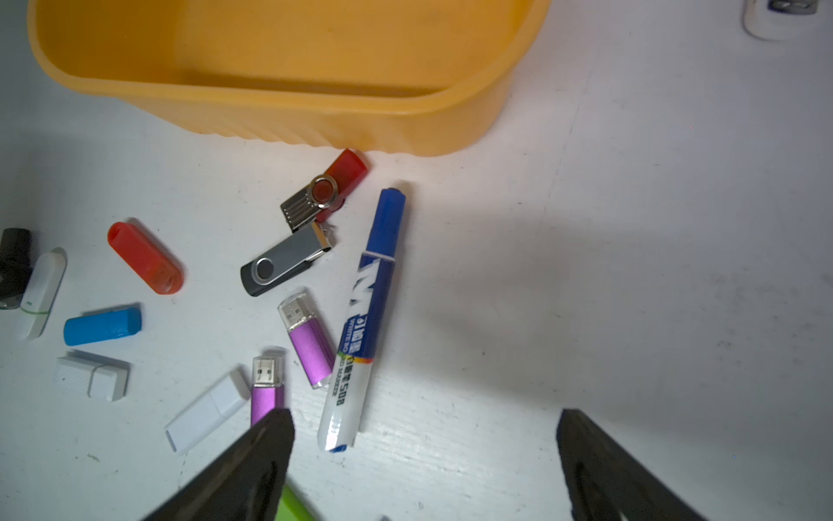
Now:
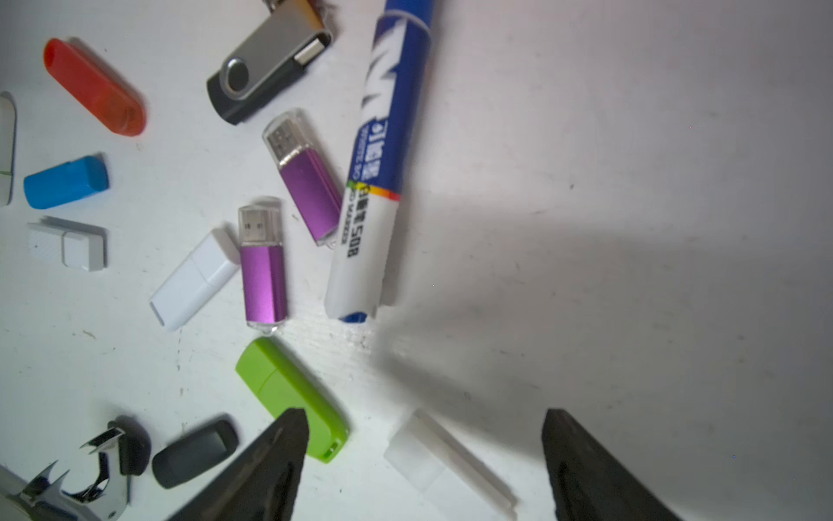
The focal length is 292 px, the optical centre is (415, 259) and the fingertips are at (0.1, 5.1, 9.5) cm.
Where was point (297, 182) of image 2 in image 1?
[300, 340]
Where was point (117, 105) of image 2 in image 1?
[165, 274]
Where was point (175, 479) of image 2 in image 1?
out of view
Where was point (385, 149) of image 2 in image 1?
[364, 333]
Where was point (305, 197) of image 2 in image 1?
[306, 351]
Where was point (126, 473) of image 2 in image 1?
out of view
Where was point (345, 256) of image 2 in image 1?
[335, 405]
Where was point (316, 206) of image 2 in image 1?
[314, 359]
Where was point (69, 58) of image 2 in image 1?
[129, 236]
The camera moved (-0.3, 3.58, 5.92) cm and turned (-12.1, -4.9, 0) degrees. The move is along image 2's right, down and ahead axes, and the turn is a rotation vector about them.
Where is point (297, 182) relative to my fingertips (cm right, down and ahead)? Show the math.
In image 1: (300, 340)
Lens distortion: small, but non-square pixels can throw off triangulation
Depth by eye ≈ 11.4 cm
Right of the camera ≈ -4.6 cm
Down from the camera ≈ -2.8 cm
Offset = (right, down, depth) - fingertips = (-4.6, -2.8, 11.4) - (0.1, 5.1, 9.5) = (-4.7, -7.9, 1.9) cm
Would the fingertips close on that exact spot? no
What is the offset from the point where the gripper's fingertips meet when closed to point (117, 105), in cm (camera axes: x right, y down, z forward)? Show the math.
In image 1: (165, 274)
Lens distortion: small, but non-square pixels can throw off triangulation
Depth by eye ≈ 13.5 cm
Right of the camera ≈ -13.8 cm
Down from the camera ≈ -6.7 cm
Offset = (right, down, depth) - fingertips = (-13.8, -6.7, 13.5) - (0.1, 5.1, 9.5) = (-13.9, -11.8, 4.0) cm
Would the fingertips close on that exact spot? no
